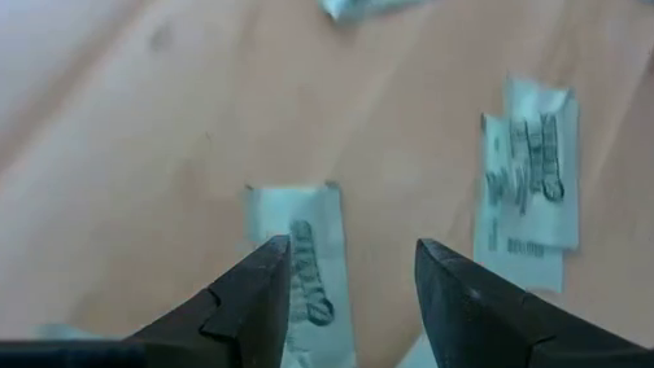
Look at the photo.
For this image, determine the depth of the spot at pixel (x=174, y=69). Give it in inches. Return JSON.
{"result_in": 6}
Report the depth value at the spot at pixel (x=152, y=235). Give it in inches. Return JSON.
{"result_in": 5}
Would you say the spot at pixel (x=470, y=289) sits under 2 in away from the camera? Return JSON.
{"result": false}
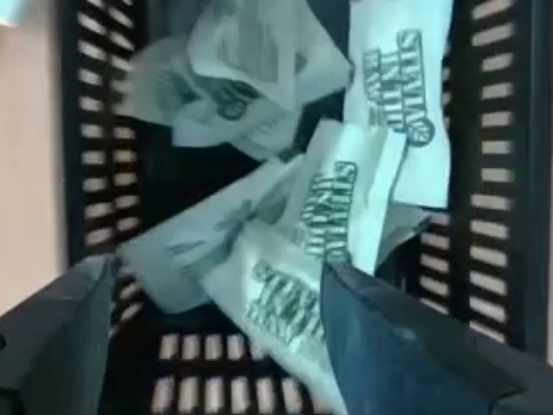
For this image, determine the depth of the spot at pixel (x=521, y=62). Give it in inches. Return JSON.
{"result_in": 5}
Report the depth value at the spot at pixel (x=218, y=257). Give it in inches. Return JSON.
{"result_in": 6}
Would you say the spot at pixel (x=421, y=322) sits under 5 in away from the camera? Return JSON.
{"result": true}
